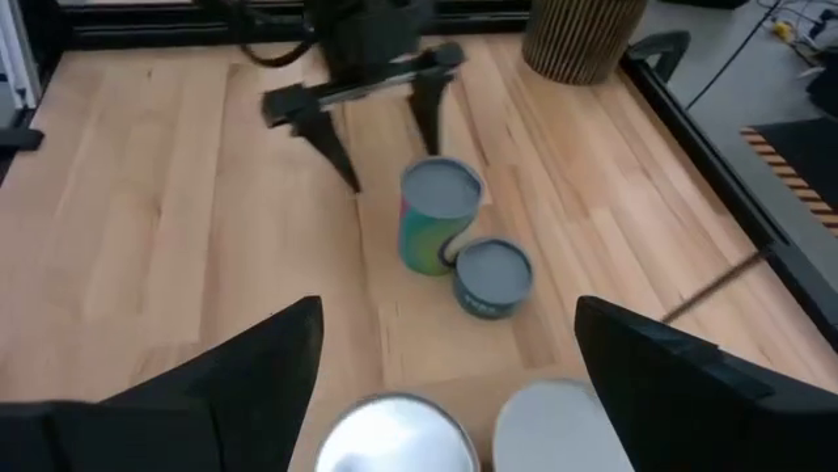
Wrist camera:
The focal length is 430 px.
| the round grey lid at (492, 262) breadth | 6 cm. |
